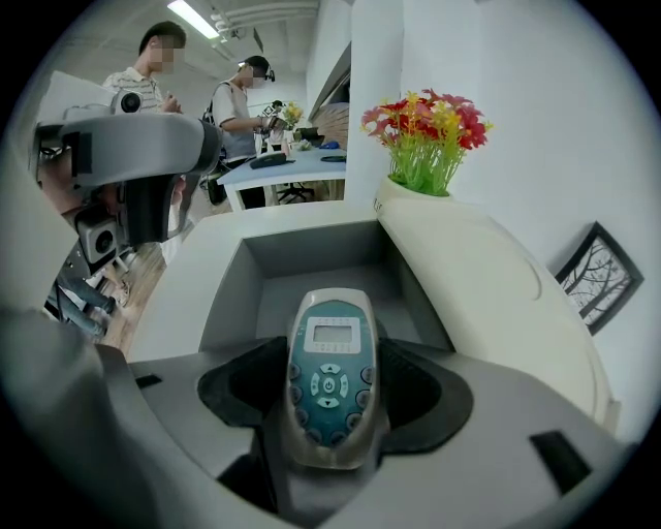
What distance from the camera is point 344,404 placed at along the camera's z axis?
0.202 feet

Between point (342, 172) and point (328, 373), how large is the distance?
812 millimetres

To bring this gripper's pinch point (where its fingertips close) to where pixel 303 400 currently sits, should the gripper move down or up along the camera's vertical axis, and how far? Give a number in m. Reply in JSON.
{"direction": "down", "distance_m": 0.017}

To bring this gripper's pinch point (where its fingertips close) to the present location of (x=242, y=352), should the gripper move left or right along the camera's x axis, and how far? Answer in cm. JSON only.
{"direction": "left", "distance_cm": 3.2}

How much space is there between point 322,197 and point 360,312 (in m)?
2.254

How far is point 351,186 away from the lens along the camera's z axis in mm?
612

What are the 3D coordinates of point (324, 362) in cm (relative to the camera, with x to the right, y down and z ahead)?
(-0.4, 5.3, 7.5)

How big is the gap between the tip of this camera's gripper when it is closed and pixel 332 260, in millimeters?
76

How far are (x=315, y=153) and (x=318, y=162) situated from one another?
387 mm

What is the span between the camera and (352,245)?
14.6 cm

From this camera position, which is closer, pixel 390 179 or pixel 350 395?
pixel 350 395

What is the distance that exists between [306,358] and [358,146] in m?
0.612

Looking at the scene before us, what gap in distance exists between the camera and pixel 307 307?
0.322 feet

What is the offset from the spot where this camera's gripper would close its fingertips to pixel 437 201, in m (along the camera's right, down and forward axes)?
(0.107, -0.111, 0.020)

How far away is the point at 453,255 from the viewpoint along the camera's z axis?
8.5cm

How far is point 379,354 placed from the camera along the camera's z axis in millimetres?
82

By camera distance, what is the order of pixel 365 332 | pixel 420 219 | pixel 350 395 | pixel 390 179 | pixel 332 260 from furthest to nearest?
pixel 390 179, pixel 332 260, pixel 420 219, pixel 365 332, pixel 350 395

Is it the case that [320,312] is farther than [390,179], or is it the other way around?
[390,179]

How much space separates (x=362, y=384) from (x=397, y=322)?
7.2cm

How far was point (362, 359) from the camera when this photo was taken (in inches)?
2.99

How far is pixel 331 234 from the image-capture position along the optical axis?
5.27 inches

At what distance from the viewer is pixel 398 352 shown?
0.217 feet

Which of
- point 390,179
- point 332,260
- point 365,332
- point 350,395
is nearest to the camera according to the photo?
point 350,395

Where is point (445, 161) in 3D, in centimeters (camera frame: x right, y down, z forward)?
(12.3, -11.0, 12.9)

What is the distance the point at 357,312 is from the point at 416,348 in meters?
0.039

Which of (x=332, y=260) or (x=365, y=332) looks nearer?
(x=365, y=332)

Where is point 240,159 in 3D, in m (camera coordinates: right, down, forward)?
(-0.672, -0.756, 0.923)
